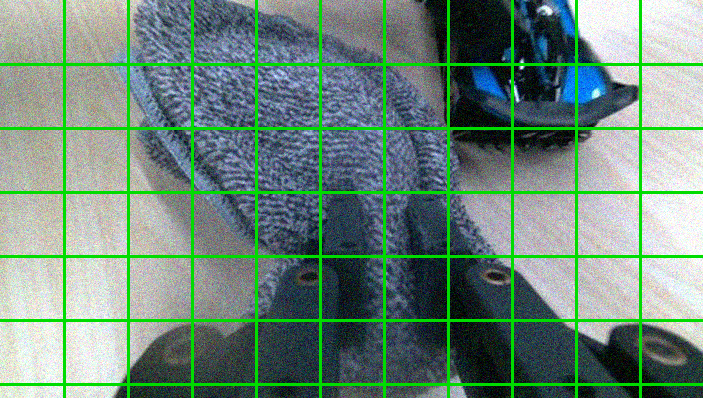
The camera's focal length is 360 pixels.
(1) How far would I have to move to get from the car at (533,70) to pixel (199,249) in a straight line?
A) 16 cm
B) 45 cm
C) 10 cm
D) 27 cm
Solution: A)
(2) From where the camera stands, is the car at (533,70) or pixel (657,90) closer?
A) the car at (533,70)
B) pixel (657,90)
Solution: A)
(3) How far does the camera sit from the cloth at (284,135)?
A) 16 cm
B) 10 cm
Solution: B)
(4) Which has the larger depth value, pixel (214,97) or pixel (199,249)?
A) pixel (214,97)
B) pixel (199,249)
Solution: B)
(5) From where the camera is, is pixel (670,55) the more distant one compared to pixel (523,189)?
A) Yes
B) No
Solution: A)
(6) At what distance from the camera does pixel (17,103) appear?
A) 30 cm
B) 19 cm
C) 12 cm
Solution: B)
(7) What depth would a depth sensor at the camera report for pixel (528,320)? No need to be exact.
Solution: 6 cm
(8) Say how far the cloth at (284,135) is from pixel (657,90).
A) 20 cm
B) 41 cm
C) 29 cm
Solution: A)
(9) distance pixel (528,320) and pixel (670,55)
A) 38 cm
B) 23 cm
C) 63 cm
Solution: B)
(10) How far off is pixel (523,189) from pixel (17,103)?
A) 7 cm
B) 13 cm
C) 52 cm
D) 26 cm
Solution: D)
